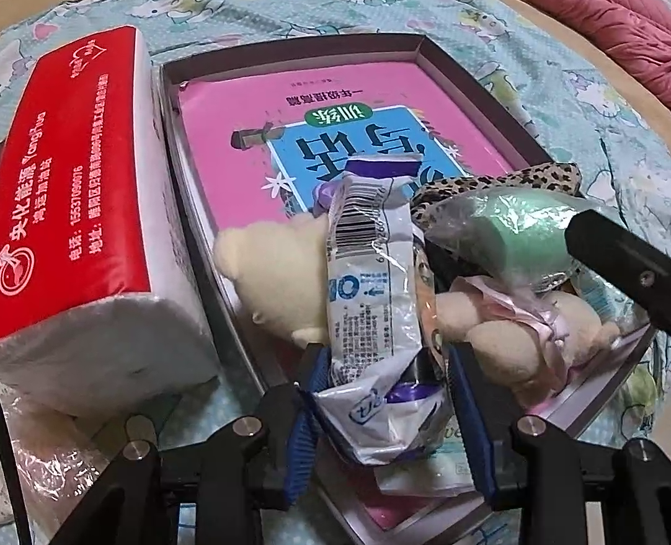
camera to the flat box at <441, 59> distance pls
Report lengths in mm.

The camera depth at the flat box at <441, 59> is 281 mm.

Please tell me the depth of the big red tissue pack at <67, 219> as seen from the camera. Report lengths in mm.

The big red tissue pack at <67, 219> is at a depth of 96 mm.

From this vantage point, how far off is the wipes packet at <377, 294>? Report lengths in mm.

By my estimate, the wipes packet at <377, 294> is 117 mm from the camera.

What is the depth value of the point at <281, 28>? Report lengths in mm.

The point at <281, 28> sits 316 mm from the camera.

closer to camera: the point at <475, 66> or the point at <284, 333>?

Out of the point at <475, 66> and the point at <284, 333>, closest to the camera is the point at <284, 333>.

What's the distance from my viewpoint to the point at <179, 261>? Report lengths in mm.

The distance between the lens and the point at <179, 261> is 127 mm.

